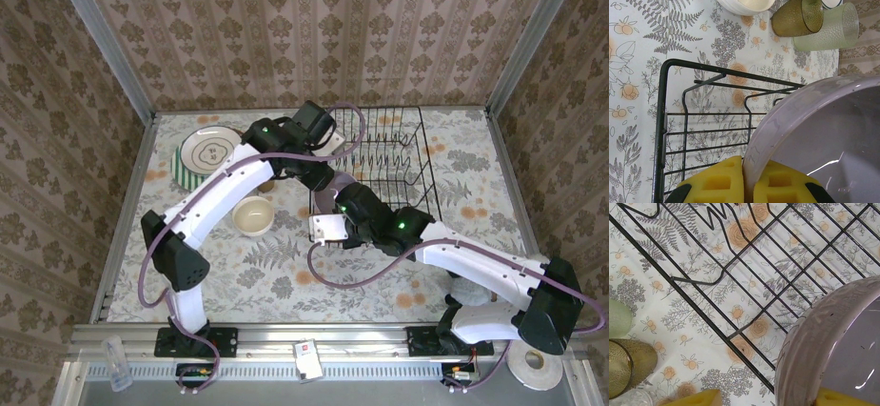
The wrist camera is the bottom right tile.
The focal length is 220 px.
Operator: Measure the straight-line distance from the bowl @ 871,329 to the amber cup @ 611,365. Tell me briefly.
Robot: 28.2 centimeters or so.
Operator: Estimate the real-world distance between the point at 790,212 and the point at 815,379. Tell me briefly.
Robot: Around 30.9 centimeters.
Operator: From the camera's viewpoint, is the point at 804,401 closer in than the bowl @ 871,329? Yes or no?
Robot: Yes.
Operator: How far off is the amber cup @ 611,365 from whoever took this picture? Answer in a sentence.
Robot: I'd estimate 27.1 centimeters.
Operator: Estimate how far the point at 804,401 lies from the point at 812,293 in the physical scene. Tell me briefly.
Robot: Somewhere around 25.8 centimeters.
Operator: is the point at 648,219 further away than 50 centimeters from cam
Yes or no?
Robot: No.
